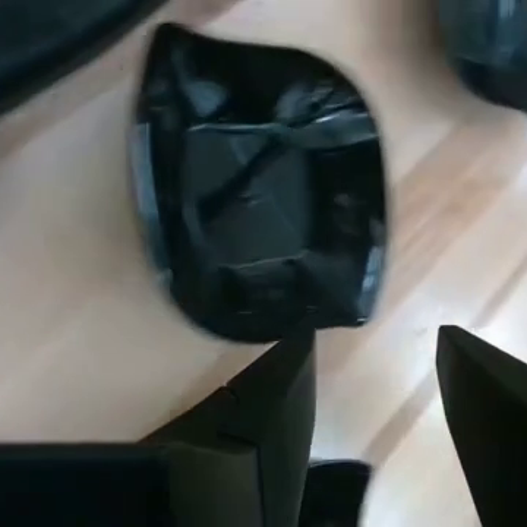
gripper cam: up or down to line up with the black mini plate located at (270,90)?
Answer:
up
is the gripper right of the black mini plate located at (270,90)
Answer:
yep
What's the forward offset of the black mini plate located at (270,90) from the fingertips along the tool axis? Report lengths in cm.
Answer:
5.7
